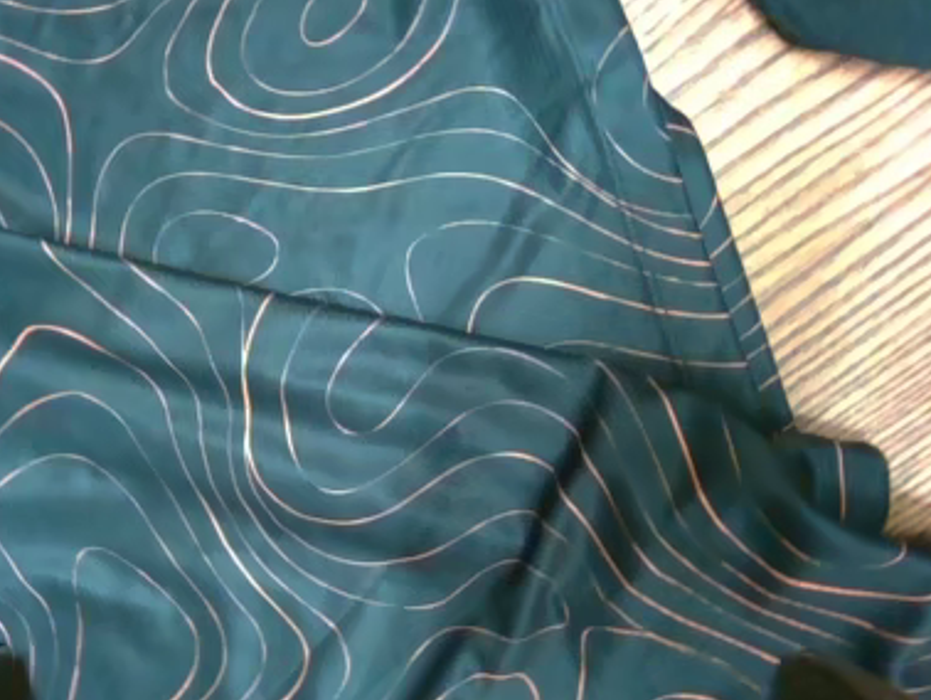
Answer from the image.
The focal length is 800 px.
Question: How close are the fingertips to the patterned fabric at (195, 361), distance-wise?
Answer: 0.20m.

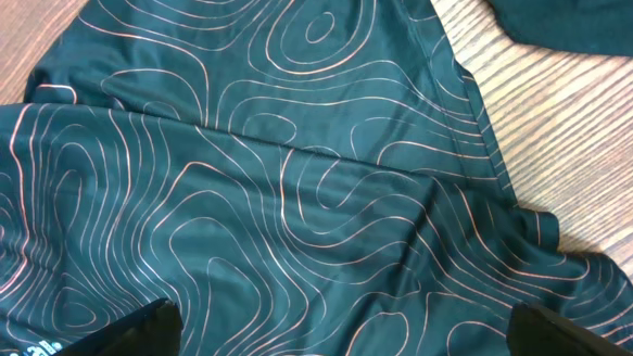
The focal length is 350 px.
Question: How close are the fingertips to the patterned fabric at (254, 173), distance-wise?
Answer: 0.21m.

